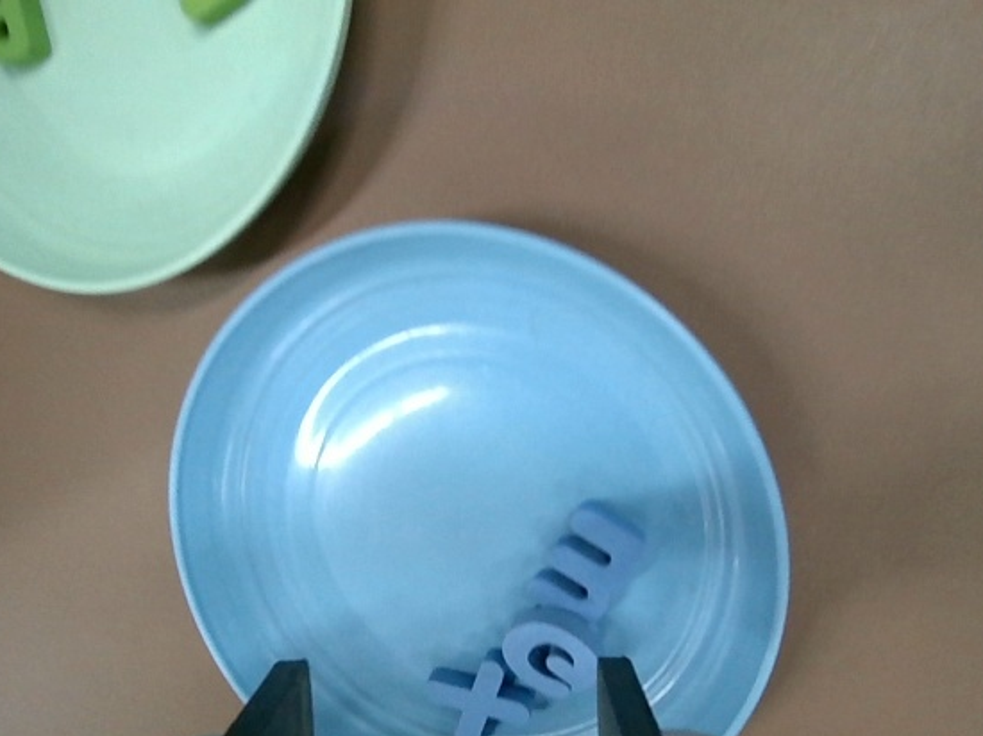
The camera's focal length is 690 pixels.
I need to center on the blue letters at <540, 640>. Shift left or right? right
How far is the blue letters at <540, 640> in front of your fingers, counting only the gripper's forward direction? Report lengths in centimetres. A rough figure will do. roughly 6 centimetres
